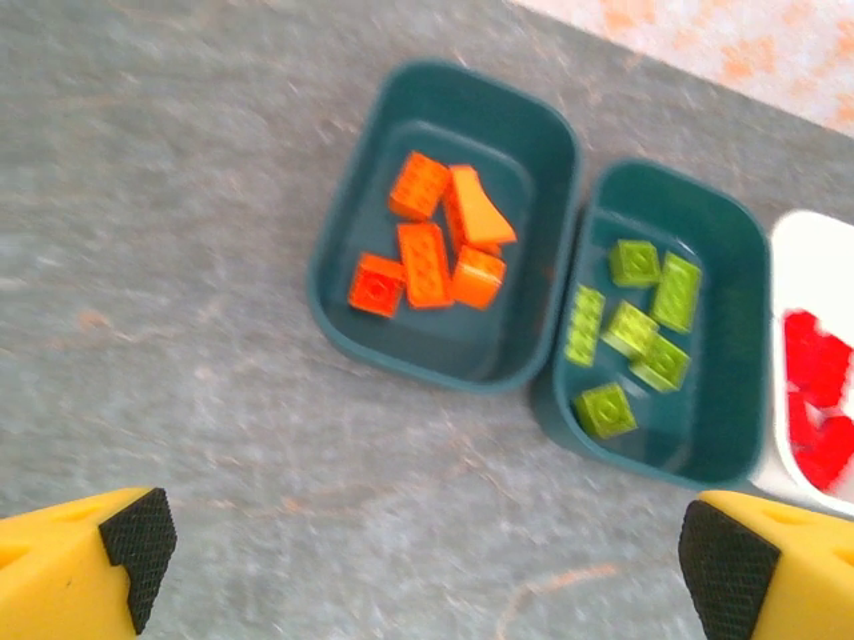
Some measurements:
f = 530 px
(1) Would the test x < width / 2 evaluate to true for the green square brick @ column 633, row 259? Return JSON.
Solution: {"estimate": "no"}
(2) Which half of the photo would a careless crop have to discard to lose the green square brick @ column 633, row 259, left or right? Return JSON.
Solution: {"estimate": "right"}
